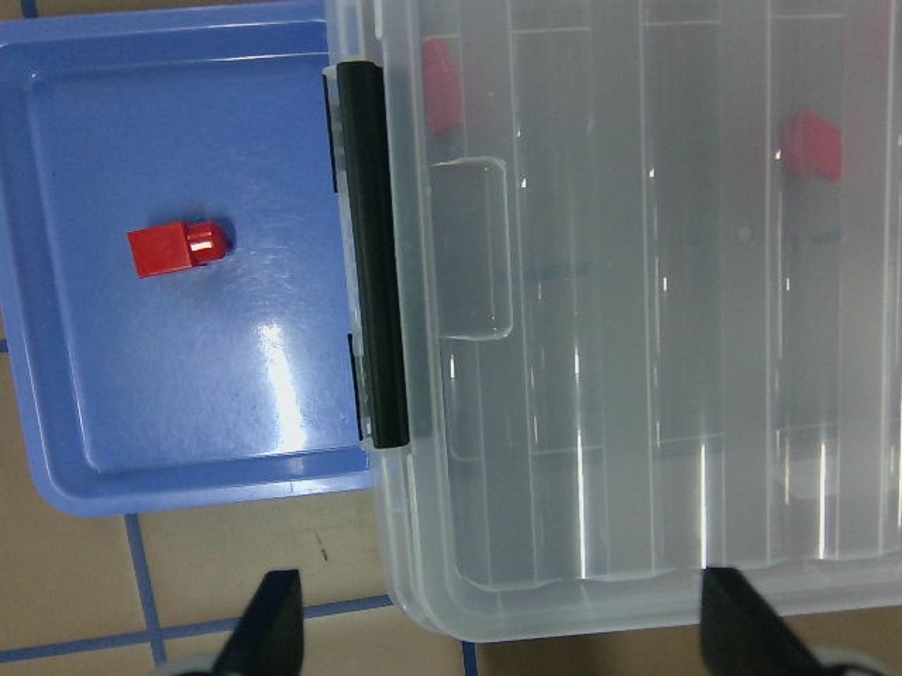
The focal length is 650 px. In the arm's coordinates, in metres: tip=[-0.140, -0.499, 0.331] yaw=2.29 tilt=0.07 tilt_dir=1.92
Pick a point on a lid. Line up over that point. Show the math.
Lid: at (195, 386)
Going straight down, the gripper lands at: (444, 361)
Offset right in the picture ≈ -0.181 m
Offset up in the picture ≈ -0.014 m
Picture right, in the arm's axes = (cos(yaw), sin(yaw)) = (cos(2.29), sin(2.29)) = (-0.659, 0.752)
Picture up, in the arm's axes = (-sin(yaw), cos(yaw)) = (-0.752, -0.659)
Move = offset right * picture right + offset up * picture up = -0.181 * (-0.659, 0.752) + (-0.014) * (-0.752, -0.659) = (0.130, -0.127) m
New position = tip + move = (-0.140, -0.499) + (0.130, -0.127) = (-0.010, -0.626) m
Length of the move = sqrt(0.130^2 + (-0.127)^2) = 0.182 m
Lined up before moving (within 0.02 m)? 0.182 >= 0.02, so no
